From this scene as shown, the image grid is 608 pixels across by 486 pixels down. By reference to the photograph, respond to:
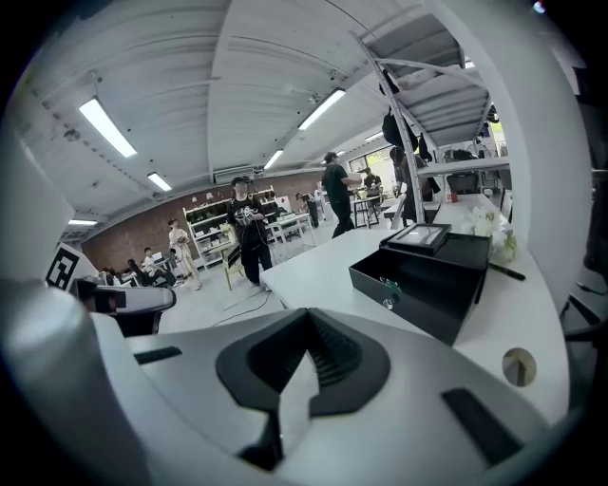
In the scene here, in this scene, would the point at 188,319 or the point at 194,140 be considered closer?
the point at 188,319

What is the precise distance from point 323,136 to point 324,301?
4609 mm

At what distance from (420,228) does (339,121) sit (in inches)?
157.08

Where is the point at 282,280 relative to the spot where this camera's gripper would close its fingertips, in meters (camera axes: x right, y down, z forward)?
(-0.079, 0.087, 0.359)

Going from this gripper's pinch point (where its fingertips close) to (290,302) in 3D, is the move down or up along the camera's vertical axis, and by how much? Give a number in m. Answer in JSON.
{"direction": "down", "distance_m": 0.105}

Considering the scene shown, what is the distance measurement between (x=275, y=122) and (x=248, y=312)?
351.6cm

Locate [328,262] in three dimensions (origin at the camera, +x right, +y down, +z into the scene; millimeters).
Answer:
(73, 86, 512)

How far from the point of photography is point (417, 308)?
0.167 metres

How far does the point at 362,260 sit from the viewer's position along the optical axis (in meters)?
0.330

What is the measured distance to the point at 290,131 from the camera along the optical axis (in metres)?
3.069

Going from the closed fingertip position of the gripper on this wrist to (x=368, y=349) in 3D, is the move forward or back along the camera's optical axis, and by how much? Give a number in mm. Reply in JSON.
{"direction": "back", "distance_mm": 54}

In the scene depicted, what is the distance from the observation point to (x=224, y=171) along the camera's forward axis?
381.6 cm

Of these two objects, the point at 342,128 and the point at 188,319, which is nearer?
the point at 188,319

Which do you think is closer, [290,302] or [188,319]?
[290,302]

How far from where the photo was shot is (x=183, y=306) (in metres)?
1.890

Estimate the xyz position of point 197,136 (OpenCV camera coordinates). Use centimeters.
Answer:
(-211.0, -195.6, 195.6)

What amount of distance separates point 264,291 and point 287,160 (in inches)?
182.89

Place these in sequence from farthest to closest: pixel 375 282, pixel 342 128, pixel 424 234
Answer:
pixel 342 128 > pixel 424 234 > pixel 375 282

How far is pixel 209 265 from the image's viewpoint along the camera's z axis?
4.100 m

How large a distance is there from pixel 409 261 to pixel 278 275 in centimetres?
41.5

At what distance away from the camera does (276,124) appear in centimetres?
262.7

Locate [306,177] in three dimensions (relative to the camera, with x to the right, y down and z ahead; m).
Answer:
(-0.068, -2.387, 5.340)

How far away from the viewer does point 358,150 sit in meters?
4.351

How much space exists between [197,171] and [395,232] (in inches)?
190.40

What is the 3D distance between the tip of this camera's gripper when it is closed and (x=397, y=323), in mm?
202

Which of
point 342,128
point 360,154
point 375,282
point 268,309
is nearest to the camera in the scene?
point 375,282

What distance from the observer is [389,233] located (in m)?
0.613
